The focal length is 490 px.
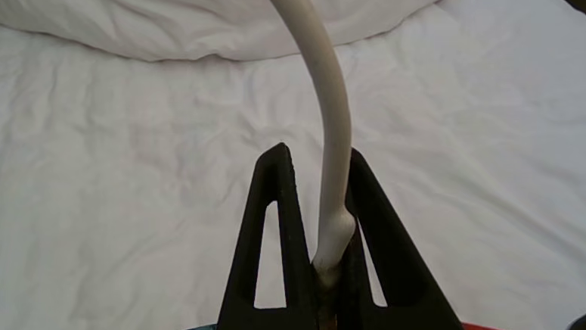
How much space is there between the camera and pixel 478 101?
71.5 centimetres

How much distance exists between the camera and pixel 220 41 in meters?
0.823

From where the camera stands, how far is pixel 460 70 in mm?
772

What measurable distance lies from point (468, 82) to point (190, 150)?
16.46 inches

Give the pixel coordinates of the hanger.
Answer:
(336, 152)

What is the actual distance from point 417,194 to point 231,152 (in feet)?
0.822

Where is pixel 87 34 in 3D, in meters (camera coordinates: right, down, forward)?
(-0.370, -0.234, 0.876)

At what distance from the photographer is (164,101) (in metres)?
0.776

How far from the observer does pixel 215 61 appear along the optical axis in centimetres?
85.0

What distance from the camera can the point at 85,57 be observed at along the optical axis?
88.0 cm

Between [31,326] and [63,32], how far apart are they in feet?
1.949

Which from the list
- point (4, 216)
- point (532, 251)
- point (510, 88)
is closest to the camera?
point (532, 251)

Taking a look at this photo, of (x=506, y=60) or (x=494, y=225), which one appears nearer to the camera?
(x=494, y=225)

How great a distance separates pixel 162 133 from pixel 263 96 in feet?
0.542

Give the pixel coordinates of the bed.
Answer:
(82, 204)

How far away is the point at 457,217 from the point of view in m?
0.562

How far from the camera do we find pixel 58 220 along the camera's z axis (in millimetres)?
604

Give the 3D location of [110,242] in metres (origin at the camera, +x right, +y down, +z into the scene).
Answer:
(-0.219, 0.093, 0.577)

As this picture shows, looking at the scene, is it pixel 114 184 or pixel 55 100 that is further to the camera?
pixel 55 100
